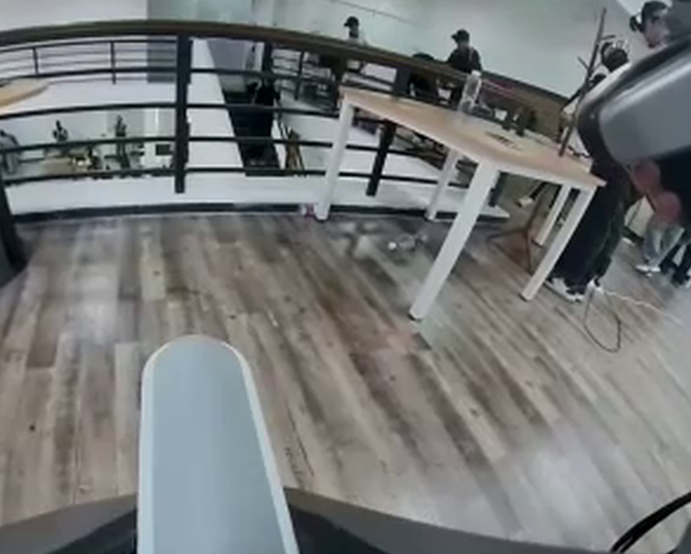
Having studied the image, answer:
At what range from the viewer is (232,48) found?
6.113 meters

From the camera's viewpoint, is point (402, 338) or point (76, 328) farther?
point (402, 338)

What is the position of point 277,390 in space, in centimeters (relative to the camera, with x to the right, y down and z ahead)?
(-19.4, 34.5, 104.2)

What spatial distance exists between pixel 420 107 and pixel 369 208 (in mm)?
712

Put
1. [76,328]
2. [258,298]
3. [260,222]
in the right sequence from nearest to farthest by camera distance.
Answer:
[76,328]
[258,298]
[260,222]

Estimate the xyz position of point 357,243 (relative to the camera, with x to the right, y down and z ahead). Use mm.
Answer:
(66, -178, 2001)

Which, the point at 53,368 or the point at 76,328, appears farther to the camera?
the point at 76,328

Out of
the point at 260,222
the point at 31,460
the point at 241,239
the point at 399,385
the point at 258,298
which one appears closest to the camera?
the point at 31,460

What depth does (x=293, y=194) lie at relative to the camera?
2.139 meters

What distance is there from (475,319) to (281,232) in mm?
1040

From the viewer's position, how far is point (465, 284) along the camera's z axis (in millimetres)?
2005

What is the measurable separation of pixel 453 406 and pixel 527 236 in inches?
72.85

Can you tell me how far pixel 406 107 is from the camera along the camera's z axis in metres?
1.646

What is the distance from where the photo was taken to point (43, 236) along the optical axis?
1.268 meters

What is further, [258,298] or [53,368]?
[258,298]

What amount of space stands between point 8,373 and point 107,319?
1.266ft

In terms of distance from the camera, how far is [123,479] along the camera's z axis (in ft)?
2.126

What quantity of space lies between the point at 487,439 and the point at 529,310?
41.58 inches

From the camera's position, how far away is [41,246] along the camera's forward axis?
120.8 centimetres

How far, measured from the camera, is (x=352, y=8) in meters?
6.600

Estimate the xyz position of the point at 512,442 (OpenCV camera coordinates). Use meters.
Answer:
(0.604, 0.537, 1.192)

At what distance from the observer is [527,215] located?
353.9 cm

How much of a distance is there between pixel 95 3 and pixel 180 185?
18.635 feet
